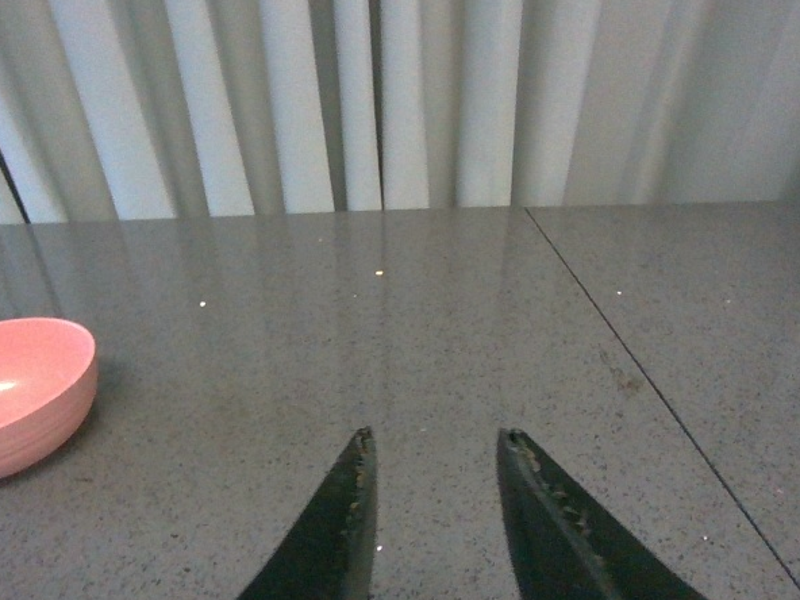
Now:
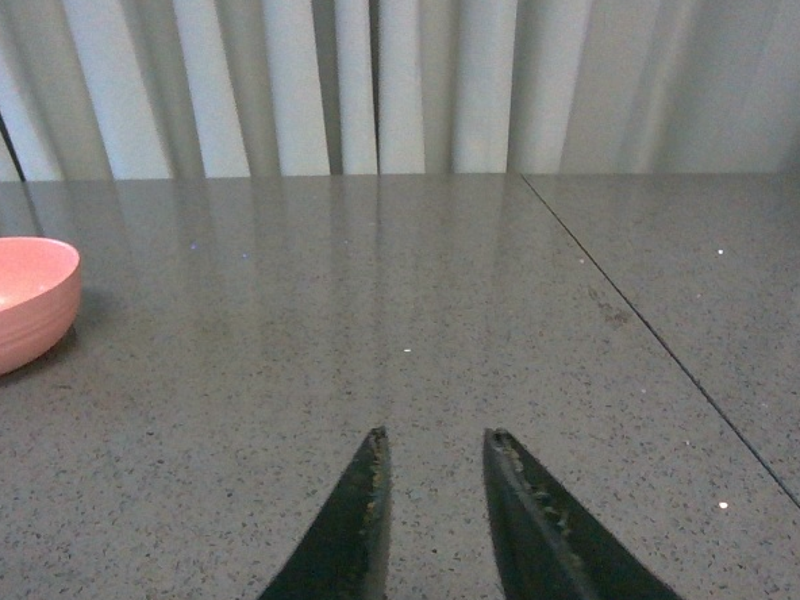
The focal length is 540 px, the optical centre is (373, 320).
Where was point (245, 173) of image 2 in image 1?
[249, 211]
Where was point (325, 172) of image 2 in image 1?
[329, 208]
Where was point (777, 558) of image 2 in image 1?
out of view
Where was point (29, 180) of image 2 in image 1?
[33, 222]
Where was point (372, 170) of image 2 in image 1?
[376, 206]
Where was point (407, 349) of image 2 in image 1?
[423, 428]
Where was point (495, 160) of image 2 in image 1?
[499, 191]
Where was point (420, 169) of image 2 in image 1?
[425, 203]
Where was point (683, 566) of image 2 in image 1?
out of view
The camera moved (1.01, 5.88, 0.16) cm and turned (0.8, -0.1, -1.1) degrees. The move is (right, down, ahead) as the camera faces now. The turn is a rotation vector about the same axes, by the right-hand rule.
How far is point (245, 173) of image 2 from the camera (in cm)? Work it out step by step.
Same point in image 1: (249, 211)
Lens distortion: small
Without the rotation = (249, 211) rotated by (-0.8, 0.1, 1.1) degrees = (252, 217)
Disparity in y = 217 - 173 = 44 px
Pixels from centre = 217 - 320 = -103 px
Depth = (focal length * move down - pixels from centre * move ahead) / disparity = (540 * 5.88 - (-103) * 0.16) / 44 = (3175.2 - (-16.48)) / 44 = 3191.68 / 44 = 72.5 cm
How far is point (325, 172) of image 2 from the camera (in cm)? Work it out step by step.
Same point in image 1: (329, 208)
Lens distortion: small
Without the rotation = (329, 208) rotated by (-0.8, 0.1, 1.1) degrees = (332, 215)
Disparity in y = 215 - 172 = 43 px
Pixels from centre = 215 - 320 = -105 px
Depth = (focal length * move down - pixels from centre * move ahead) / disparity = (540 * 5.88 - (-105) * 0.16) / 43 = (3175.2 - (-16.8)) / 43 = 3192 / 43 = 74.2 cm
